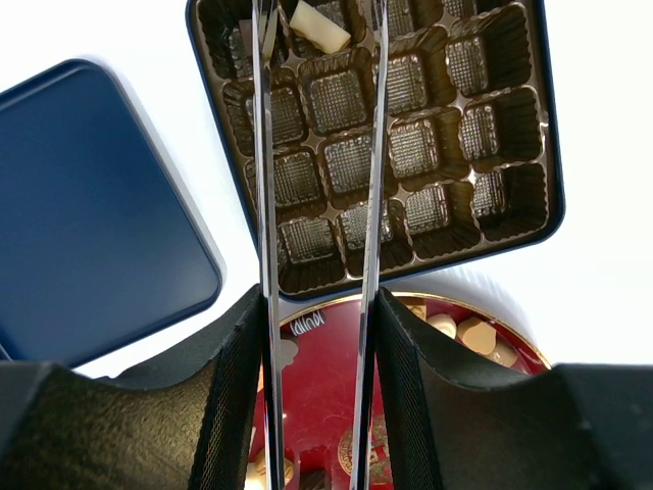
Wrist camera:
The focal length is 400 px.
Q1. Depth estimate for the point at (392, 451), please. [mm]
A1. 98 mm

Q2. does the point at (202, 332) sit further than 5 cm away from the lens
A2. Yep

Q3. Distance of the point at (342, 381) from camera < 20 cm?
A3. Nope

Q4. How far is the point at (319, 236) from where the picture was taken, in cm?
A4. 28.5 cm

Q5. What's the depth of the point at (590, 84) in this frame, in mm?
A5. 272 mm

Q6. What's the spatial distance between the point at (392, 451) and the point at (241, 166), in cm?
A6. 17.3 cm

